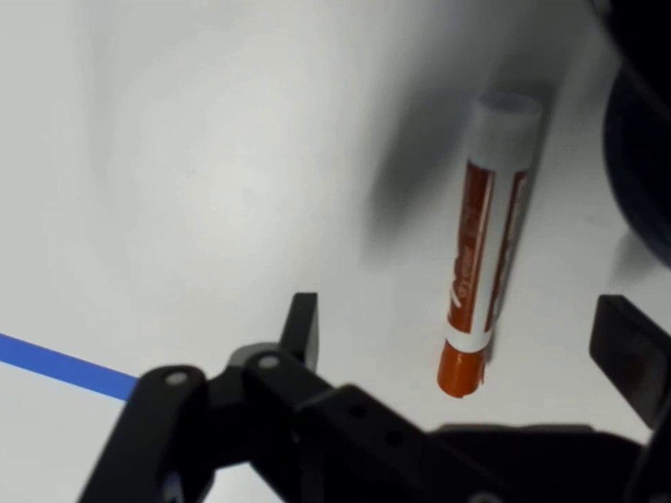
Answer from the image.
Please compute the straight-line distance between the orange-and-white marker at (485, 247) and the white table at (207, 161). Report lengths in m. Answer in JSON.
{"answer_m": 0.100}
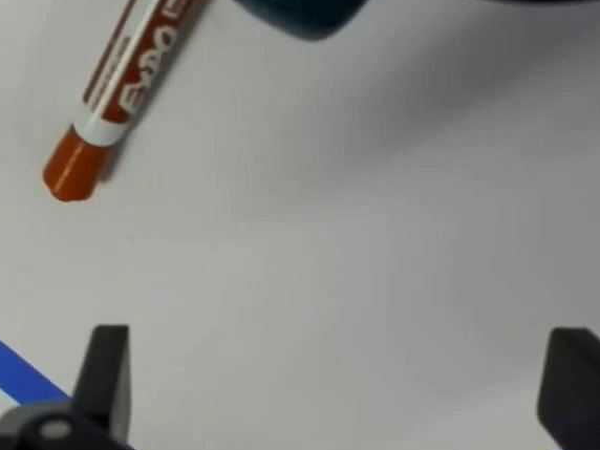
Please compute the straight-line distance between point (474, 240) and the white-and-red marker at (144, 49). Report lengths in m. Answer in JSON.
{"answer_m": 0.132}
